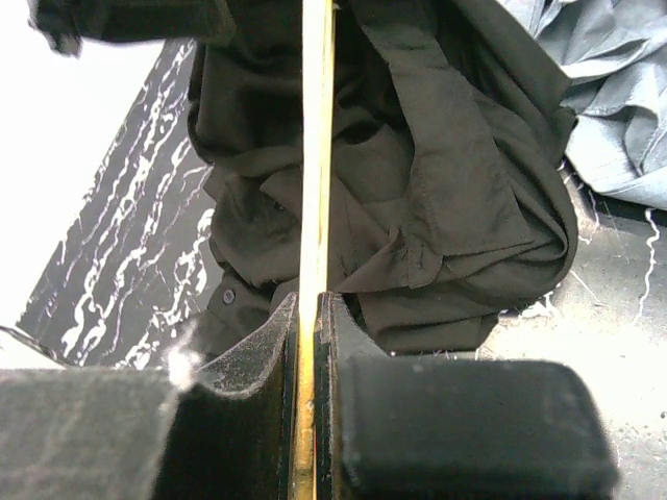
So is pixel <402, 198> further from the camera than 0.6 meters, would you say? Nope.
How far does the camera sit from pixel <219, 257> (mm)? ~415 millimeters.
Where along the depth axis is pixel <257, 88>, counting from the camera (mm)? ~274 millimeters.
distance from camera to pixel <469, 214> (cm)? ~26.8 centimeters.
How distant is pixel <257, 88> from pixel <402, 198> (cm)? ~12.8 centimeters.
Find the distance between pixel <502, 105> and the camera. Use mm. ~314 millimeters.
